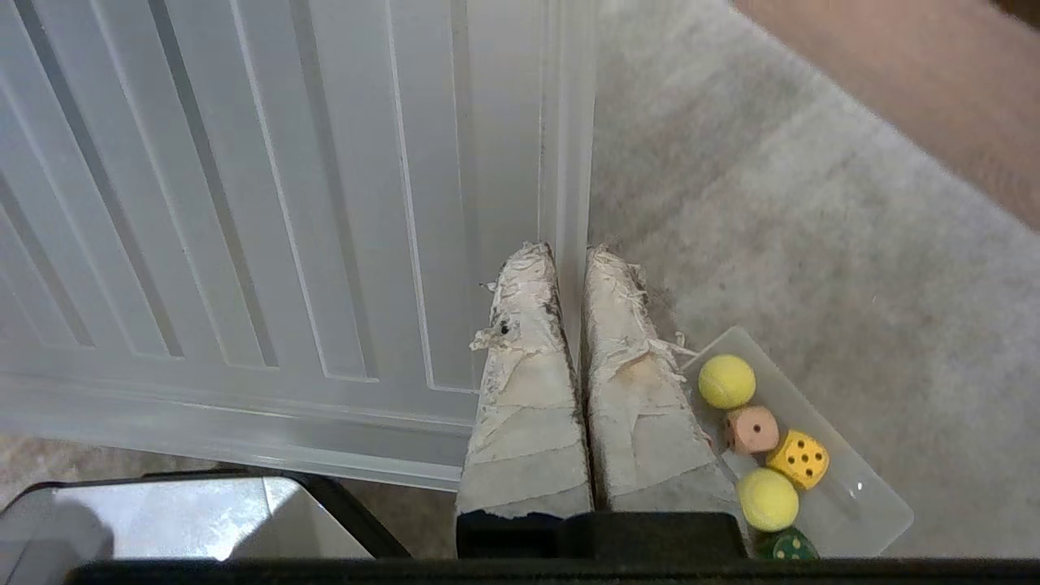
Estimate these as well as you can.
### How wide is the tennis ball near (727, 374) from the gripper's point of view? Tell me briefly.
roughly 2.5 inches

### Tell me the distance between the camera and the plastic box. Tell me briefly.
I'd say 22.3 inches.

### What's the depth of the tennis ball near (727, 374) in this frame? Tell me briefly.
Approximately 24.0 inches.

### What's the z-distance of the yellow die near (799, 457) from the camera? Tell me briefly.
22.9 inches from the camera.

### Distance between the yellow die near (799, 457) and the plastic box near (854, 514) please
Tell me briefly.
Straight line: 3.1 inches.

